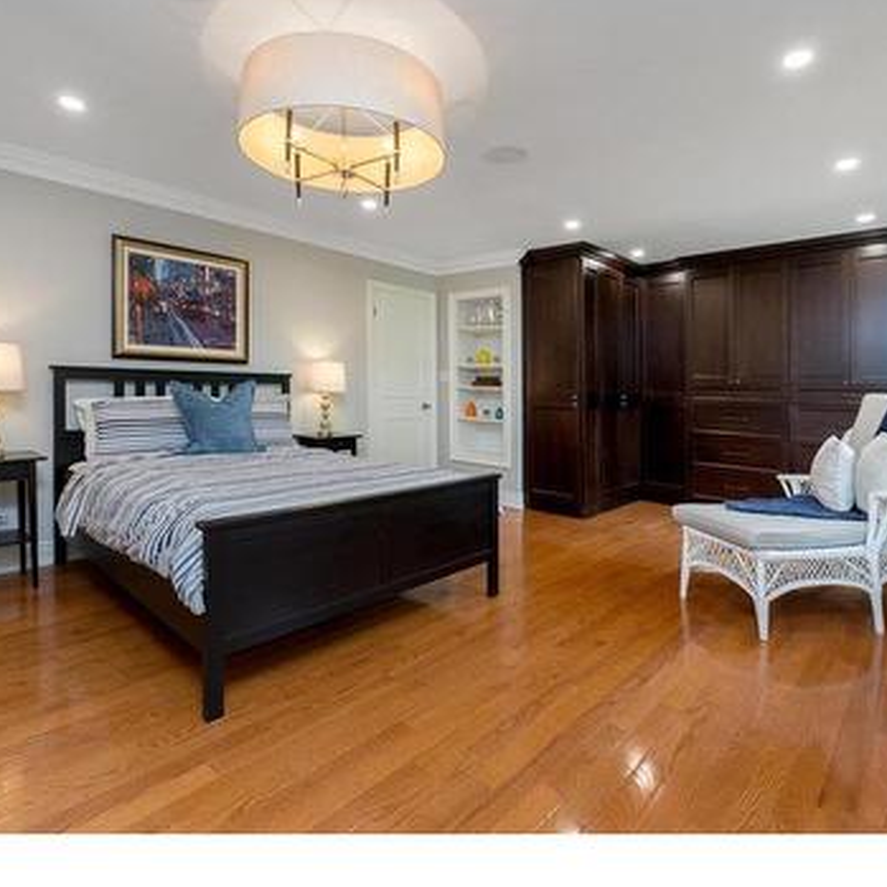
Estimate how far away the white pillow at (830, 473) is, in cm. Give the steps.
Opposite edges: (834, 435), (832, 510)
Real size ≈ 37.3 cm
Size in the image = sqrt((834 - 832)^2 + (510 - 435)^2) = 75 px
Focal length ≈ 580 px
Distance = focal length * real size / size in the image = 580 * 37.3 / 75 = 288.5 cm
